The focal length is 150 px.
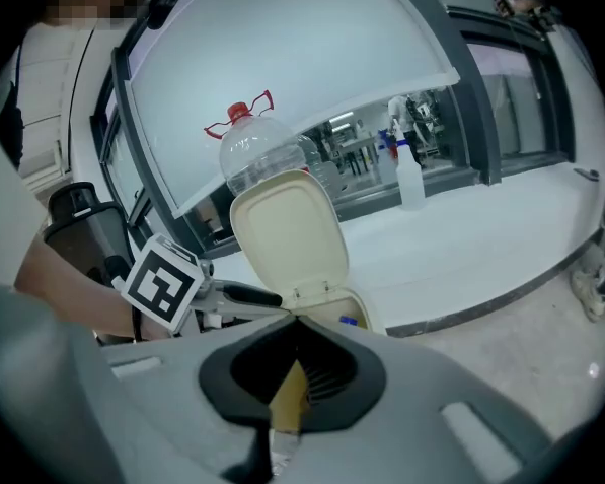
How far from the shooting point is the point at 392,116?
462mm

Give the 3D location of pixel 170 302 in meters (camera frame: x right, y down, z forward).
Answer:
(-0.123, 0.058, 0.111)

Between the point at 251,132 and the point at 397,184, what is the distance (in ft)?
1.960

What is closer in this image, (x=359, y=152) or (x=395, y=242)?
(x=395, y=242)

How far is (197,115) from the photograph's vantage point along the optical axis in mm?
534

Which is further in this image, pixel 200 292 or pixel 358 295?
pixel 358 295

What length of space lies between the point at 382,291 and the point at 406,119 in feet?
2.223

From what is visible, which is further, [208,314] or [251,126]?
[251,126]

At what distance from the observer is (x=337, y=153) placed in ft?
2.054

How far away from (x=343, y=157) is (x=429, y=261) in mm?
558

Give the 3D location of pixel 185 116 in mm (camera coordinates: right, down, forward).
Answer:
(-610, -658, 540)

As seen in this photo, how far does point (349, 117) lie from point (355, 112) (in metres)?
0.032

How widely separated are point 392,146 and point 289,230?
0.637m

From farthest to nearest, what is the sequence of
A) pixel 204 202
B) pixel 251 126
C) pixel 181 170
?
pixel 204 202
pixel 181 170
pixel 251 126

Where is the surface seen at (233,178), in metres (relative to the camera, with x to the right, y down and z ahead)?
(-0.179, -0.166, 0.358)

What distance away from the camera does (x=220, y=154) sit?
1.190 ft

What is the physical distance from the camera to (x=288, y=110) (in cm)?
48.9

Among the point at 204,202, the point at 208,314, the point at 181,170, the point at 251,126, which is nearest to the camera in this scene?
the point at 208,314

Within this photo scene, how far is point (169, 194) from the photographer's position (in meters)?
0.811

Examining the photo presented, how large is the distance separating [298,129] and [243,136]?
0.957ft

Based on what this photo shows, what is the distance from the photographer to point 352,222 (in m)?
0.552

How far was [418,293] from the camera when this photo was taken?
277mm

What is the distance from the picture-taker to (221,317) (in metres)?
0.144
